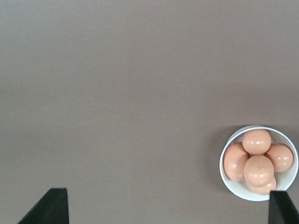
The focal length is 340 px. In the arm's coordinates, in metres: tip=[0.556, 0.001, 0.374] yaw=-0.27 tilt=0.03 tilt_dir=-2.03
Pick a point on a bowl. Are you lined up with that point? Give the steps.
Bowl: pixel (259, 164)
Going straight down, the gripper lands at: (186, 76)
Offset right in the picture ~ 0.103 m
Offset up in the picture ~ -0.119 m
Picture right, in the arm's axes = (cos(yaw), sin(yaw)) = (cos(-0.27), sin(-0.27)) = (0.964, -0.267)
Picture up, in the arm's axes = (-sin(yaw), cos(yaw)) = (0.267, 0.964)
Move = offset right * picture right + offset up * picture up = 0.103 * (0.964, -0.267) + (-0.119) * (0.267, 0.964) = (0.068, -0.142) m
Goal = tip + move = (0.556, 0.001) + (0.068, -0.142) = (0.624, -0.141) m
Distance to move = sqrt(0.068**2 + (-0.142)**2) = 0.157 m
Lined up (within 0.02 m)? 0.157 >= 0.02, so no
